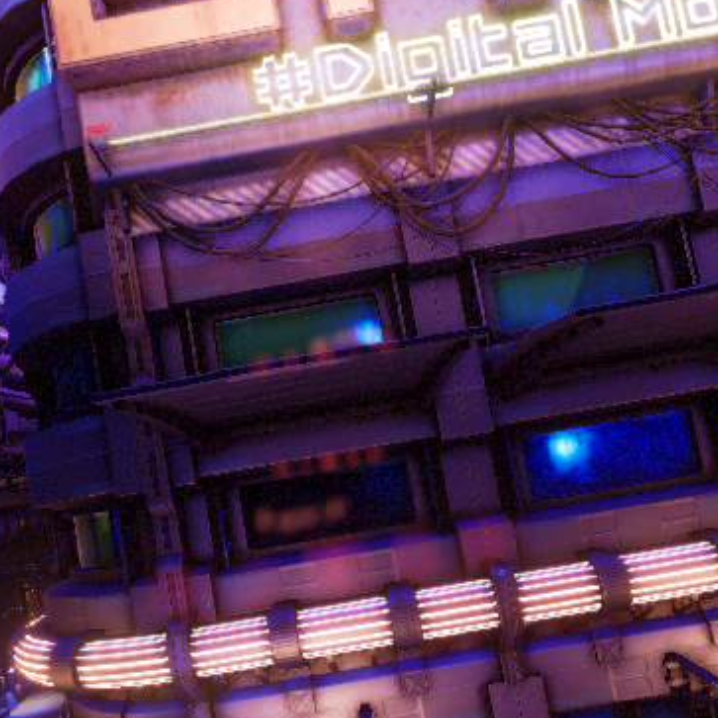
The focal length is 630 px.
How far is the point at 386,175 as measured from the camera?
10.6 meters

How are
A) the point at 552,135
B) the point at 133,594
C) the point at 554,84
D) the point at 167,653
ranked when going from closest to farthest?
the point at 167,653 → the point at 133,594 → the point at 554,84 → the point at 552,135

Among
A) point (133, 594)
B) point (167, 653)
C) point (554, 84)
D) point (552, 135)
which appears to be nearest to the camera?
point (167, 653)

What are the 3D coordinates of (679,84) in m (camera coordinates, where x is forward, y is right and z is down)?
(10.91, 5.10, -4.34)

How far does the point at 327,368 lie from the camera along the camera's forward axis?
7.09 m

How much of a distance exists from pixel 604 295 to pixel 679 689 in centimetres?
664

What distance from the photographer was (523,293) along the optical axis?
11.7m

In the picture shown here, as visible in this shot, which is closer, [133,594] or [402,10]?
[133,594]

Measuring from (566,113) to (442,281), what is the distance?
3.34 metres

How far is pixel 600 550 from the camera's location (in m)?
10.00

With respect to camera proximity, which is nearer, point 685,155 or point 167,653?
point 167,653

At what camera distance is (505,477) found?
431 inches

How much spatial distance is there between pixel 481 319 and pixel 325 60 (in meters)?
4.85

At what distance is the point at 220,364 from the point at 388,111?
5.05m

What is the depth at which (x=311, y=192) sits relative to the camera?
10.9m

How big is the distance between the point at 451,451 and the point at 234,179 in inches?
233

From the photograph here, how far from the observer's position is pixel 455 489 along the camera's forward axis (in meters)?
10.8

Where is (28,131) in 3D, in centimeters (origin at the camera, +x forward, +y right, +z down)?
(1152, -598, -404)

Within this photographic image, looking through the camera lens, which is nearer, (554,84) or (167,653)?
(167,653)

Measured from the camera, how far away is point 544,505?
1094 centimetres

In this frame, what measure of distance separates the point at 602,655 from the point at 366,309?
6962 millimetres

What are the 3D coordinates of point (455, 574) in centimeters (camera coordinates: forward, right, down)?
(1019, 157, 357)

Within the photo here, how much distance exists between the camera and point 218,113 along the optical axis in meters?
10.3
